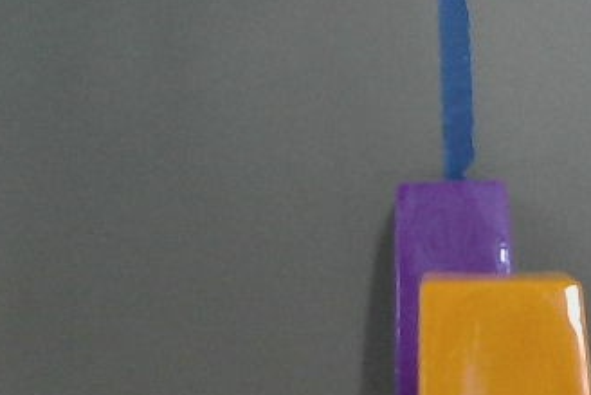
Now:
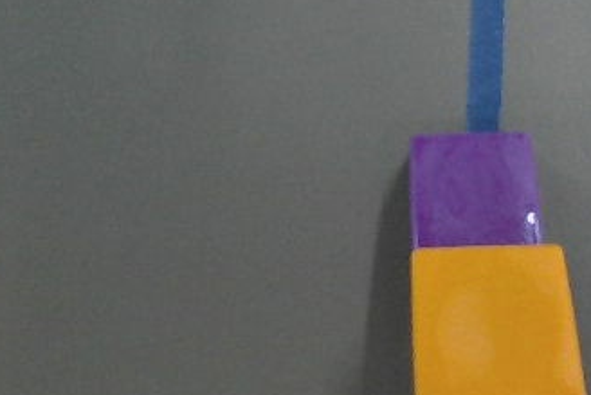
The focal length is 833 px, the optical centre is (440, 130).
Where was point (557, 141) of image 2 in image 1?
[526, 153]
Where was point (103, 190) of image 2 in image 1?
[116, 229]
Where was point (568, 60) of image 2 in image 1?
[531, 78]
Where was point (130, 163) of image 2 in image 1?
[139, 203]
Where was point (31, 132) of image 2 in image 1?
[47, 182]
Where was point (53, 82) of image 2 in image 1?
[63, 134]
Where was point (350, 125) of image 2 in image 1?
[336, 153]
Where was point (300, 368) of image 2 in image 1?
[306, 379]
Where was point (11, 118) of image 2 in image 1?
[28, 170]
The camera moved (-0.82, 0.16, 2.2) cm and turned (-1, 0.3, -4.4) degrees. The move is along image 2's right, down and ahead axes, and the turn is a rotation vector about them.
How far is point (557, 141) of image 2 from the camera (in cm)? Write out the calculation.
In image 1: (526, 153)
Lens distortion: small
Corrected for the turn = (526, 153) rotated by (1, -0.3, 4.4) degrees = (520, 145)
Parallax in x = 520 − 557 = -37 px
Pixels from centre = 520 − 440 = 80 px
Depth = (focal length × move right − pixels from centre × move ahead) / parallax = (833 × (-0.82) − 80 × 2.2) / (-37) = (-683.06 − 176) / (-37) = -859.06 / (-37) = 23.2 cm
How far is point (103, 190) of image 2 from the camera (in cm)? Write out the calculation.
In image 1: (116, 229)
Lens distortion: small
Corrected for the turn = (116, 229) rotated by (1, -0.3, 4.4) degrees = (105, 189)
Parallax in x = 105 − 103 = 2 px, too small to triangulate
Depth ≈ 22.8 cm
